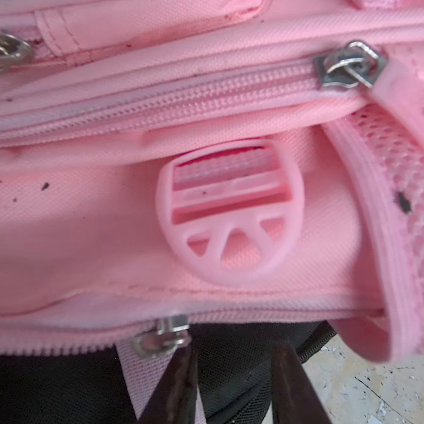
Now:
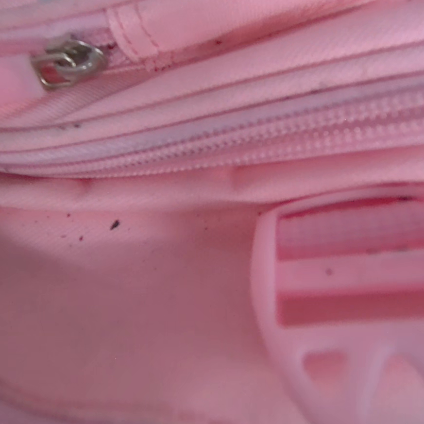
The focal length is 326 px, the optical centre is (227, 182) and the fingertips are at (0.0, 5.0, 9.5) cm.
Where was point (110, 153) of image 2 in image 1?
[40, 121]
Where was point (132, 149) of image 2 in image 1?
[59, 117]
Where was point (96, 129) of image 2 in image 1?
[27, 102]
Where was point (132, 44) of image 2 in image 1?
[57, 41]
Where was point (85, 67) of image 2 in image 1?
[14, 56]
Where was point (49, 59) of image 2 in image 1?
out of view
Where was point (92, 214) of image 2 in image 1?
[23, 179]
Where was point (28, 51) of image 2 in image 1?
out of view
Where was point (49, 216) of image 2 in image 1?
out of view
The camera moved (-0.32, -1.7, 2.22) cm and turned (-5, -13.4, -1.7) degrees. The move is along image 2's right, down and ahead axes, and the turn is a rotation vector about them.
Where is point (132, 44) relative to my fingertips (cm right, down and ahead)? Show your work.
In image 1: (57, 41)
Lens distortion: small, but non-square pixels can throw off triangulation
Depth by eye ≈ 7.7 cm
Right of the camera ≈ -2.3 cm
Down from the camera ≈ -3.1 cm
Offset = (right, down, depth) - fingertips = (-2.3, -3.1, 7.7) - (0.0, 5.0, 9.5) = (-2.3, -8.1, -1.8) cm
Between the fingers? no
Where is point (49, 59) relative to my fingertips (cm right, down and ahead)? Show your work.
In image 1: out of view, so can't triangulate
Depth by eye ≈ 8.0 cm
Right of the camera = (x - centre x) × depth / focal length = (49 - 227) × 8.0 / 326 = -4.4 cm
Down from the camera = (y - centre y) × depth / focal length = (59 - 182) × 8.0 / 326 = -3.0 cm
Offset = (right, down, depth) - fingertips = (-4.4, -3.0, 8.0) - (0.0, 5.0, 9.5) = (-4.4, -8.0, -1.5) cm
Between the fingers? no
